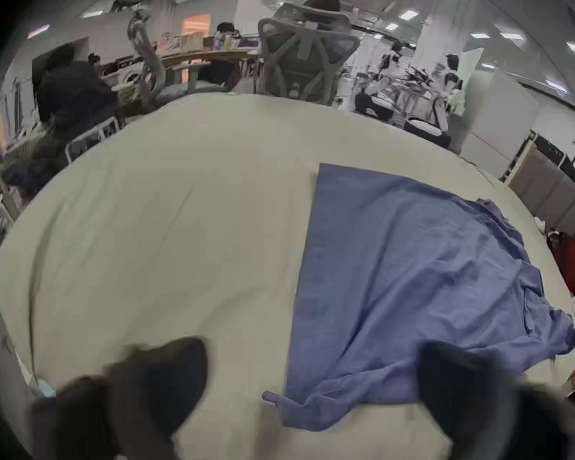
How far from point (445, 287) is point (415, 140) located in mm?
828

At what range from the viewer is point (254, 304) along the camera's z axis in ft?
0.626

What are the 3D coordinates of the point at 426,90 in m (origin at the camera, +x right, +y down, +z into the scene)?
(1.930, -2.111, 2.122)

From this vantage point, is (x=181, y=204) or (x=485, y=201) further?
(x=485, y=201)

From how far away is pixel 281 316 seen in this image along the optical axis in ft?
0.608

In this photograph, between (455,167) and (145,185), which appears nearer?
(145,185)

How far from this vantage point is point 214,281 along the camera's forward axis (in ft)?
0.668

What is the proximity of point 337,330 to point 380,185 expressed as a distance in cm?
28.0

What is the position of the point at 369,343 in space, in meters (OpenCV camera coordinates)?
(0.076, 0.107, 0.165)

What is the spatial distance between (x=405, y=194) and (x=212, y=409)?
438mm

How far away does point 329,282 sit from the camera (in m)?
0.214

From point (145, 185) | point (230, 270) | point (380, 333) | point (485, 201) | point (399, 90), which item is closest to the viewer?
point (380, 333)

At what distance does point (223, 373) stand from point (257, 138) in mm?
482

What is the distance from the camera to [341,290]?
20.7cm

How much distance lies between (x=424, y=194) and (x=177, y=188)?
0.483 meters

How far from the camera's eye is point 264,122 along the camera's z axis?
574mm

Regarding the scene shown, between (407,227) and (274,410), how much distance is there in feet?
0.992

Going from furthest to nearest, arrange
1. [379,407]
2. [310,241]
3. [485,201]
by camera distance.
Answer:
[485,201] → [310,241] → [379,407]

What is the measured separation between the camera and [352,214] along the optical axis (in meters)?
0.293

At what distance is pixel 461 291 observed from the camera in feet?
0.687

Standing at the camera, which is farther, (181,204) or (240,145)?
(240,145)

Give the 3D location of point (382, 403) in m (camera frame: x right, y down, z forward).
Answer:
(0.081, 0.154, 0.127)

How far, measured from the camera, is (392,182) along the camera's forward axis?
365 millimetres
